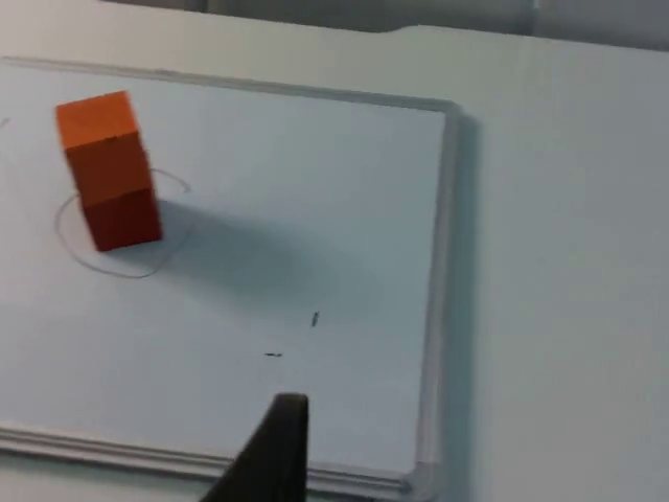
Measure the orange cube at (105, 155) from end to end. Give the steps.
True size: about 10.9 cm
Endpoints: (89, 98), (132, 244)
Size in pixels = sqrt((132 - 89)^2 + (244 - 98)^2) = 152 px
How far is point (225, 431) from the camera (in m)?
0.394
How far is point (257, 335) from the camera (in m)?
0.439
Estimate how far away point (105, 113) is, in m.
0.428
